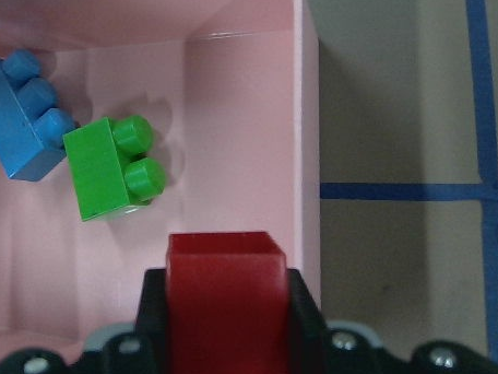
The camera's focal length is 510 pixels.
If you trim the photo inward from its right edge, which gets cut off first, the blue brick at 13,102 or the green brick at 118,180?
=> The green brick
To slide the blue brick at 13,102 toward the green brick at 118,180, which way do I push it, left or right, from the camera's view?
=> Right
